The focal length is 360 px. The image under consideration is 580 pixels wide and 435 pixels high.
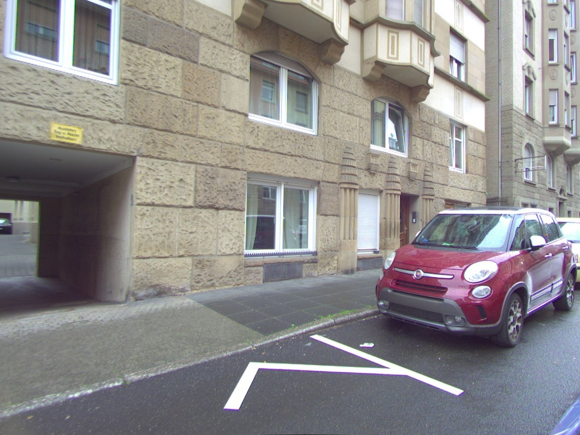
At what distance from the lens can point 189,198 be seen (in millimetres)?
6490

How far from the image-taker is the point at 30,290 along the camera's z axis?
9.68 metres

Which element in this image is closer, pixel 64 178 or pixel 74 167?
pixel 74 167

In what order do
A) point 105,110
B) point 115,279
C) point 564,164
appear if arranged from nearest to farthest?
point 105,110
point 115,279
point 564,164

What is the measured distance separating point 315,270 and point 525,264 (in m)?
4.62

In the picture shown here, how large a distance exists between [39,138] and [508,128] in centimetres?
1788

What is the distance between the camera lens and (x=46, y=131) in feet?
17.0

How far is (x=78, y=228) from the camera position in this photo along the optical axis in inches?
400

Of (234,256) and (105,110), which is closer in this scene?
(105,110)

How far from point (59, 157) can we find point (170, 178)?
6.78 ft

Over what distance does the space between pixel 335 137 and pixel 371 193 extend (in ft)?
6.63

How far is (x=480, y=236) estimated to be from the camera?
600 centimetres

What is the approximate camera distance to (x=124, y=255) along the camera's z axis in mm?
6375

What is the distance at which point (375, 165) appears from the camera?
9586 mm

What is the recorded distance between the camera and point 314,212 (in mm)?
8571

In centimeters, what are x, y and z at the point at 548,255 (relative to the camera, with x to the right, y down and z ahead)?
(368, 52, 498)

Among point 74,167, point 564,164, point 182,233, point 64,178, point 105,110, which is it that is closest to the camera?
point 105,110

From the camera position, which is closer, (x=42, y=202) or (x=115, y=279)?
(x=115, y=279)

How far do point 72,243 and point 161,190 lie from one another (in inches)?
249

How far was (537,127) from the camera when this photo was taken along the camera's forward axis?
1792 cm

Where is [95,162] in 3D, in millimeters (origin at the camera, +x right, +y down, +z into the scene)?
(-3657, -1009, 6953)

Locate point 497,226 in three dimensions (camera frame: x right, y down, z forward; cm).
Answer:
(414, 17, 702)

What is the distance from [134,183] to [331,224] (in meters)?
4.47
